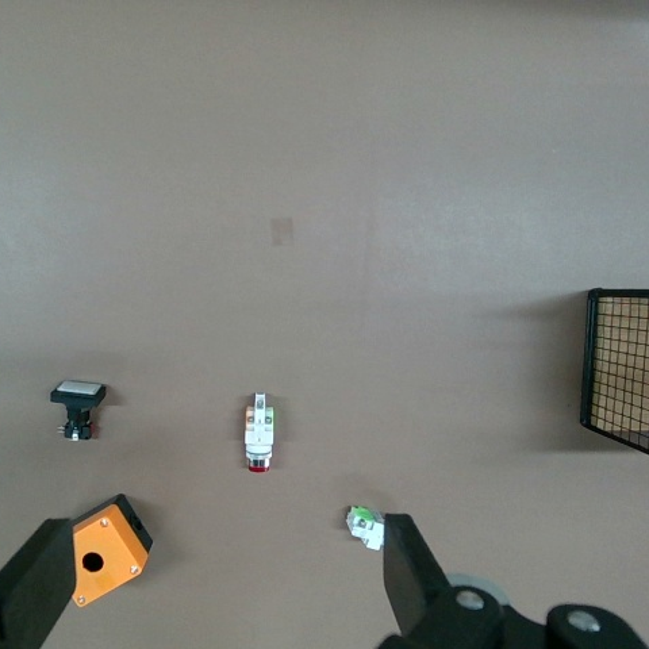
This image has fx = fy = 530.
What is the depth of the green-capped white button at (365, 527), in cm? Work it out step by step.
True span ≈ 3.9 cm
Edges: (365, 507), (365, 544)
Apparent span = 544 - 507 = 37 px
Depth = focal length · true span / apparent span = 530 · 3.9 / 37 = 55.9 cm
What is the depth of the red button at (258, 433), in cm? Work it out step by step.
True span ≈ 8.4 cm
Edges: (258, 394), (258, 472)
Apparent span = 472 - 394 = 78 px
Depth = focal length · true span / apparent span = 530 · 8.4 / 78 = 57.1 cm
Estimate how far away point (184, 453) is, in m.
0.59
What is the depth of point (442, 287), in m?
0.58
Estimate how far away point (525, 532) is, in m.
0.61
